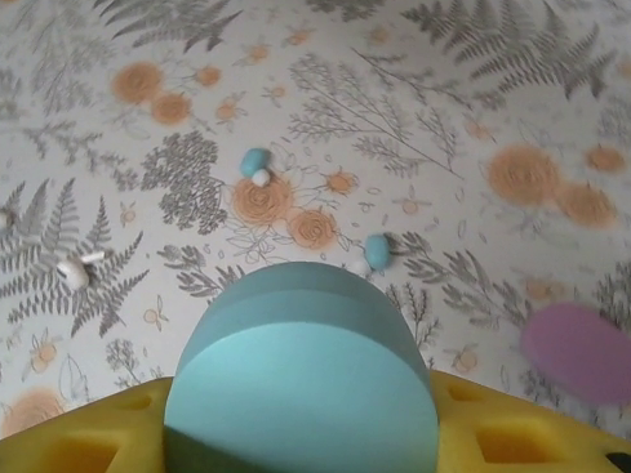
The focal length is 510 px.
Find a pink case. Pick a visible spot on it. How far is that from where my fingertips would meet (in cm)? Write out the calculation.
Where the fingertips would meet: at (295, 401), depth ≈ 9.3 cm
Pink case: at (583, 353), depth ≈ 25.8 cm
Ahead = object depth - fingertip depth = 25.8 - 9.3 = 16.5 cm
Right of the fingertips ≈ 15.2 cm
Down from the fingertips ≈ 3.9 cm
Total distance = sqrt(ahead^2 + right^2 + down^2) = sqrt(16.5^2 + 15.2^2 + 3.9^2) = 22.8 cm
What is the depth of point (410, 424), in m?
0.070
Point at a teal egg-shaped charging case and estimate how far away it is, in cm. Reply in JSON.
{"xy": [301, 391], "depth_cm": 7.0}
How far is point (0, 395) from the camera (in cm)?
30.1
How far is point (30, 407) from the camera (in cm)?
29.6
